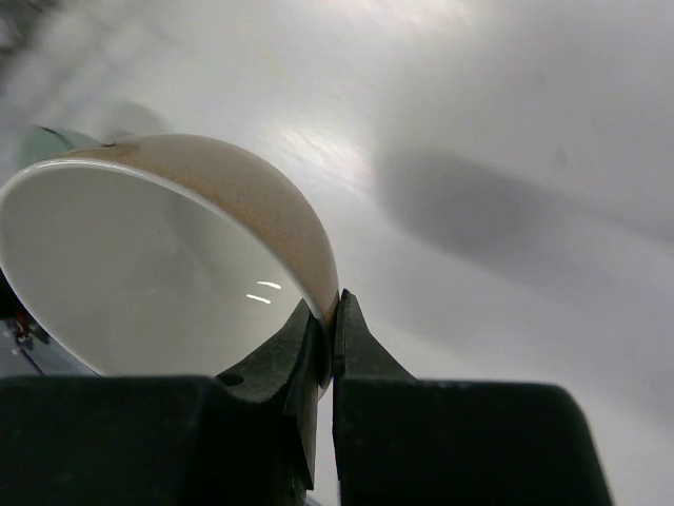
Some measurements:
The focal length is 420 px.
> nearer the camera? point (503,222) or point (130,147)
point (130,147)
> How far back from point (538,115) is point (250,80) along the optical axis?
around 0.071 m
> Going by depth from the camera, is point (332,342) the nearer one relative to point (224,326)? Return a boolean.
true
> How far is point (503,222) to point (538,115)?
around 0.054 m
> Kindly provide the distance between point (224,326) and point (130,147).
around 0.095 m
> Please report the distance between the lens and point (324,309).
around 0.117 m
